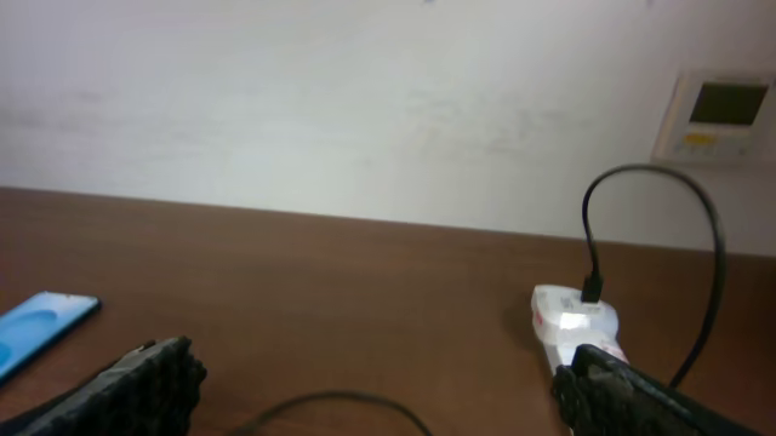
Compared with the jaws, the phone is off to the left.
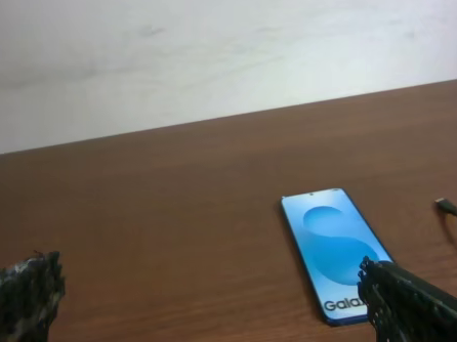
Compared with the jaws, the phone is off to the right.
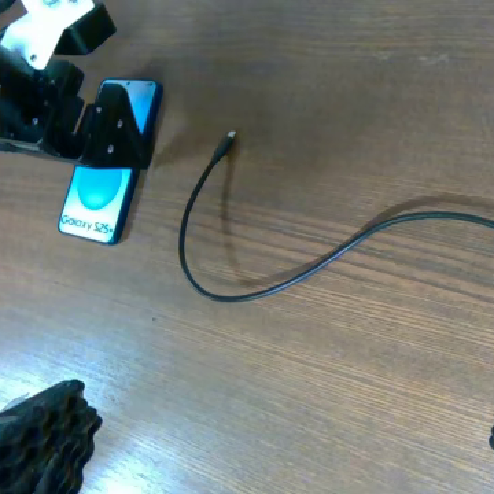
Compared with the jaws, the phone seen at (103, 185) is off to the left.
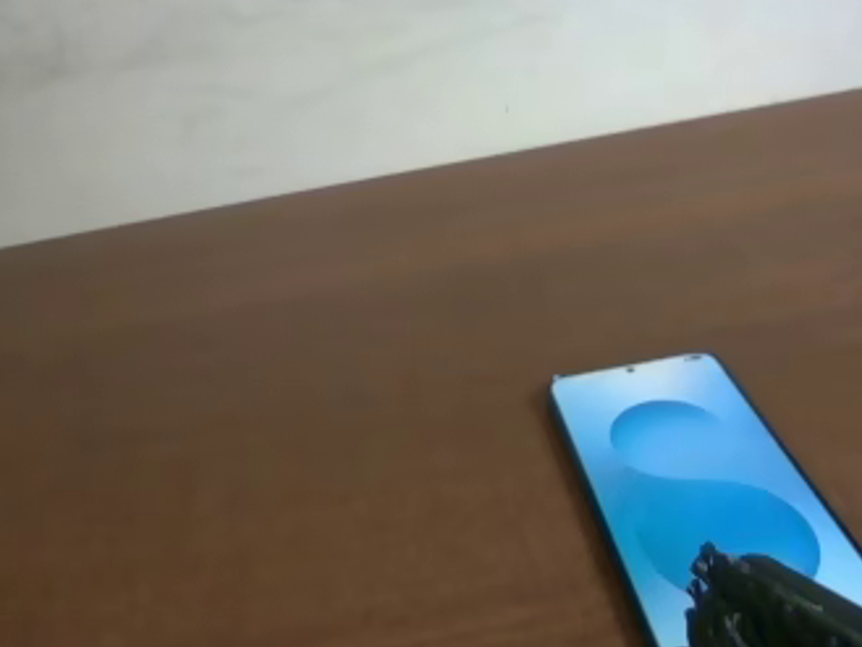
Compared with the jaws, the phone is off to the right.
